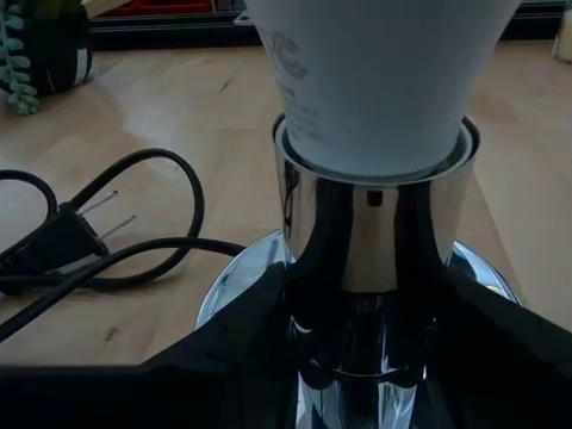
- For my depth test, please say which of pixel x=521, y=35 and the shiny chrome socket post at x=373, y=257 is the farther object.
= pixel x=521, y=35
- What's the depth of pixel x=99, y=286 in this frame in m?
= 0.166
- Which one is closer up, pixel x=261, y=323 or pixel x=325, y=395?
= pixel x=261, y=323
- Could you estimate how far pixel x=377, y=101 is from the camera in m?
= 0.059
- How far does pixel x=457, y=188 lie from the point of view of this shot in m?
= 0.072
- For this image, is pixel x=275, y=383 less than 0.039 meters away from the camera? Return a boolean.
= False
